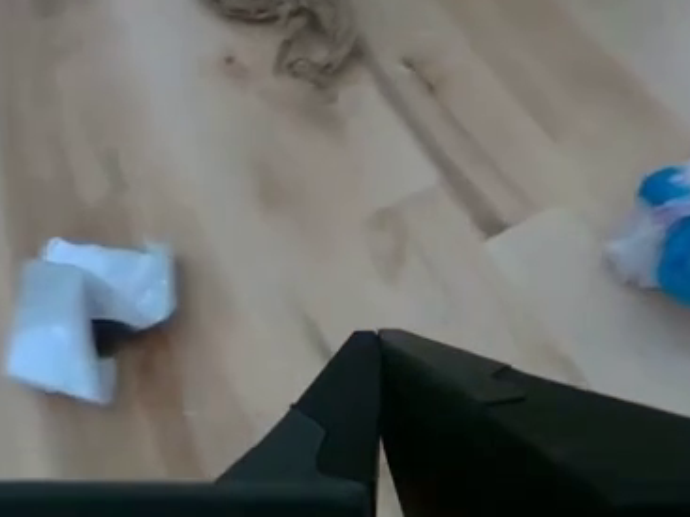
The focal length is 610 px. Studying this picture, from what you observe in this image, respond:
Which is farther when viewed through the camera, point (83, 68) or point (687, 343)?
point (83, 68)

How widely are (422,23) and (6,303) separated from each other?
0.715 ft

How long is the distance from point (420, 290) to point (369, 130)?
0.077 metres

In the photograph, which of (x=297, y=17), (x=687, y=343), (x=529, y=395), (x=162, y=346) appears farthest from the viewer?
(x=297, y=17)

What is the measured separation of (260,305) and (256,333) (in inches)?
0.43

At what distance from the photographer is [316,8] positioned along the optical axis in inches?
10.76

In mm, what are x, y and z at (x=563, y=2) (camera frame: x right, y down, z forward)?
(96, -113, 270)

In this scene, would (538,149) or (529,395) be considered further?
(538,149)

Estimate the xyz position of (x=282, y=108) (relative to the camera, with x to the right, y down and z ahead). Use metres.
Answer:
(-0.028, -0.067, 0.269)

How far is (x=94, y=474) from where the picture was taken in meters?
0.204

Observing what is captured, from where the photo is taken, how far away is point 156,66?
0.968 ft

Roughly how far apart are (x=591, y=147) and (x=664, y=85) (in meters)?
0.041

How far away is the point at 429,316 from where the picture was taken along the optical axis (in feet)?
0.695

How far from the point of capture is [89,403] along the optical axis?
217 mm

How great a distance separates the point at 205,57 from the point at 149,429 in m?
0.179

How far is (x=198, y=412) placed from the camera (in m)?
0.209

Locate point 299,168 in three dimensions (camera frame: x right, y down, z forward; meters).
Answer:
(-0.019, -0.037, 0.251)

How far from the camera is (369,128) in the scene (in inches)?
10.05

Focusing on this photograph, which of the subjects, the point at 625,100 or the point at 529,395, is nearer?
the point at 529,395

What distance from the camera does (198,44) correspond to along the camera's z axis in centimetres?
29.8

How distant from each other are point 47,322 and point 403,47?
187mm

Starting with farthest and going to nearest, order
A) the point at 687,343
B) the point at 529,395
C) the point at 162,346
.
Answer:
the point at 162,346
the point at 687,343
the point at 529,395

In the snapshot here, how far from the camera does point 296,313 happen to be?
8.70 inches
